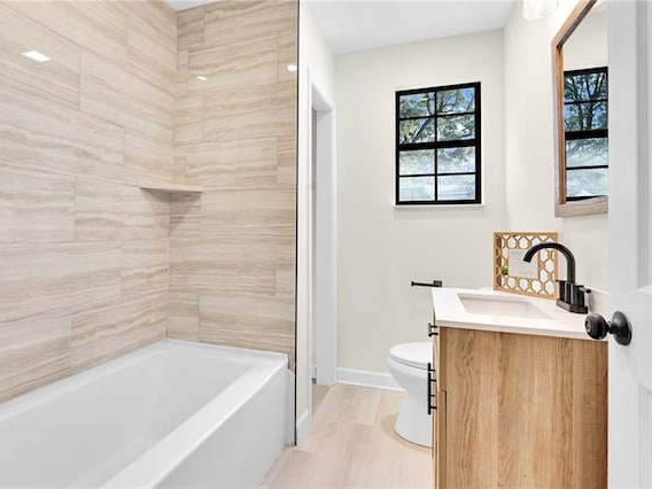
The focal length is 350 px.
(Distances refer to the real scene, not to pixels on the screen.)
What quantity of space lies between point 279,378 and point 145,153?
1432 mm

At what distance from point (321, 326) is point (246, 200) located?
116cm

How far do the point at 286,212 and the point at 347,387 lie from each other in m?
1.48

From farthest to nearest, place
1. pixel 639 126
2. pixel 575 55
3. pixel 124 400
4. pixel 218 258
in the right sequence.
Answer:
pixel 218 258
pixel 124 400
pixel 575 55
pixel 639 126

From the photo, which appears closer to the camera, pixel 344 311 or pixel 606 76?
pixel 606 76

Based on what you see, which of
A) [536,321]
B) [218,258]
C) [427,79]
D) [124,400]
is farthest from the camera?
[427,79]

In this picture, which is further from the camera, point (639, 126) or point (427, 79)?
point (427, 79)

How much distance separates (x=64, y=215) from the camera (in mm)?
1511

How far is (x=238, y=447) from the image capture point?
4.57 feet

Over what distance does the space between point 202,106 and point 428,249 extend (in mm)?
1772

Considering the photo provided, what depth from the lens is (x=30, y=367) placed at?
1389 mm

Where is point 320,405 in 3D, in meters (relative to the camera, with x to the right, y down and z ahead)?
(-0.04, 1.08, 2.37)

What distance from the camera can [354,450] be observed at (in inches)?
74.0

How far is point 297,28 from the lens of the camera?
6.41 feet

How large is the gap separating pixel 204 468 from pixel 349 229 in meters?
1.86

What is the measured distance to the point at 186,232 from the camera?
7.00 ft

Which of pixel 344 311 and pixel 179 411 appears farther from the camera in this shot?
pixel 344 311

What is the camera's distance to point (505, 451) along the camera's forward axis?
1.05 meters

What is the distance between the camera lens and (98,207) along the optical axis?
1.67 metres

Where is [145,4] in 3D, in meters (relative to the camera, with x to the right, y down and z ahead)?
(-1.00, -1.33, 1.93)

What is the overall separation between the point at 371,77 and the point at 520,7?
99 cm

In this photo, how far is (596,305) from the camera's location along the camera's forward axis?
1244mm

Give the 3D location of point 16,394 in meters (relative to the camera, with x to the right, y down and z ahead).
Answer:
(-1.20, 0.58, 1.34)
